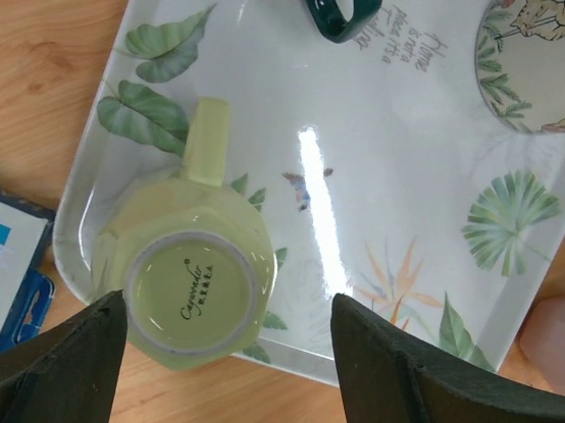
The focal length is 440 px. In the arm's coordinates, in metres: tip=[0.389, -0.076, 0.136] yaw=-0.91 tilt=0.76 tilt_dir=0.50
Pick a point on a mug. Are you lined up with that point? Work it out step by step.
Mug: at (184, 254)
Going straight down, the gripper lands at: (226, 297)
Gap right in the picture ≈ -0.015 m
Gap up in the picture ≈ 0.015 m
Picture right, in the arm's axes = (cos(yaw), sin(yaw)) = (cos(-0.91), sin(-0.91)) = (0.614, -0.790)
Picture up, in the arm's axes = (-sin(yaw), cos(yaw)) = (0.790, 0.614)
Move = gap right × picture right + gap up × picture up = -0.015 × (0.614, -0.790) + 0.015 × (0.790, 0.614) = (0.003, 0.021) m
New position = tip + move = (0.389, -0.076) + (0.003, 0.021) = (0.392, -0.055) m
Length of the move = √(0.003² + 0.021²) = 0.021 m
Lined up (within 0.02 m)? 0.021 ≥ 0.02, so no
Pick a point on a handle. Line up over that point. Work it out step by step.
Handle: at (204, 160)
Going straight down, the gripper lands at: (226, 297)
Gap right in the picture ≈ -0.005 m
Gap up in the picture ≈ 0.048 m
Picture right, in the arm's axes = (cos(yaw), sin(yaw)) = (cos(-0.91), sin(-0.91)) = (0.614, -0.790)
Picture up, in the arm's axes = (-sin(yaw), cos(yaw)) = (0.790, 0.614)
Move = gap right × picture right + gap up × picture up = -0.005 × (0.614, -0.790) + 0.048 × (0.790, 0.614) = (0.035, 0.033) m
New position = tip + move = (0.389, -0.076) + (0.035, 0.033) = (0.424, -0.043) m
Length of the move = √(0.035² + 0.033²) = 0.048 m
Lined up already (within 0.02 m)? 0.048 ≥ 0.02, so no
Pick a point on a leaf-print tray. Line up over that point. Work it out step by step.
Leaf-print tray: at (414, 199)
Going straight down, the gripper lands at: (226, 297)
Gap right in the picture ≈ 0.140 m
Gap up in the picture ≈ 0.032 m
Picture right, in the arm's axes = (cos(yaw), sin(yaw)) = (cos(-0.91), sin(-0.91)) = (0.614, -0.790)
Picture up, in the arm's axes = (-sin(yaw), cos(yaw)) = (0.790, 0.614)
Move = gap right × picture right + gap up × picture up = 0.140 × (0.614, -0.790) + 0.032 × (0.790, 0.614) = (0.111, -0.091) m
New position = tip + move = (0.389, -0.076) + (0.111, -0.091) = (0.500, -0.167) m
Length of the move = √(0.111² + (-0.091)²) = 0.144 m
Lined up already (within 0.02 m)? 0.144 ≥ 0.02, so no
